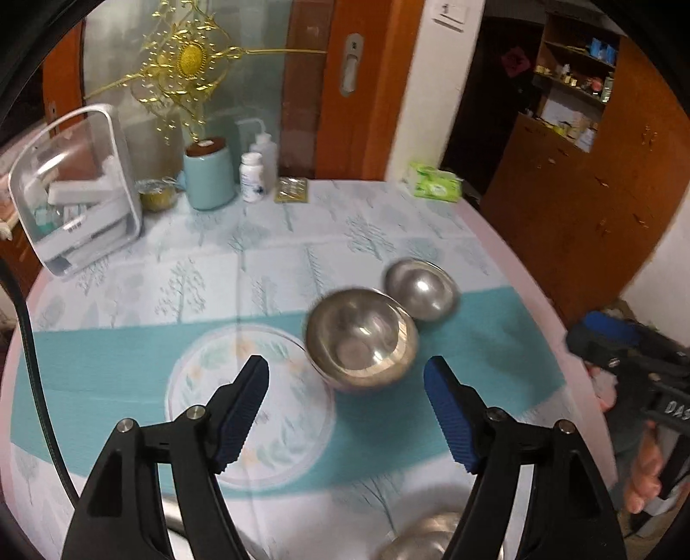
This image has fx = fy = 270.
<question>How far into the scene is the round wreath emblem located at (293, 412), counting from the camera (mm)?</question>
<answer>272</answer>
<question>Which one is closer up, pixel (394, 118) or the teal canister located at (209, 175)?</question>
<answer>teal canister located at (209, 175)</answer>
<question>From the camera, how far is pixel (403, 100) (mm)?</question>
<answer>495</answer>
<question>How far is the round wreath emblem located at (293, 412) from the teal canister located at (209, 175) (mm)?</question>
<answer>440</answer>
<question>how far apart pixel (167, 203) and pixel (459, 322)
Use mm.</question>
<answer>625</answer>
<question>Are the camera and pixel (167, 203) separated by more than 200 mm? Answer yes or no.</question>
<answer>Yes</answer>
